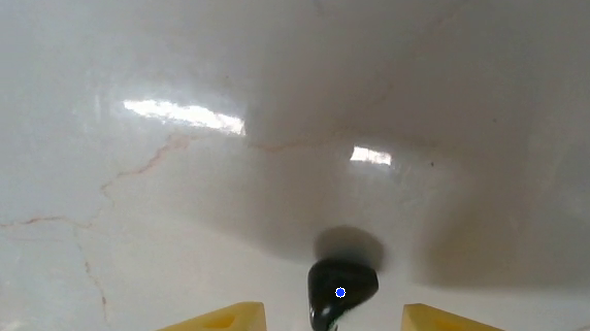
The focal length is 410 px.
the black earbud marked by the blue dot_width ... 1.7 cm
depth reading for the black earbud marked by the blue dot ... 9.4 cm
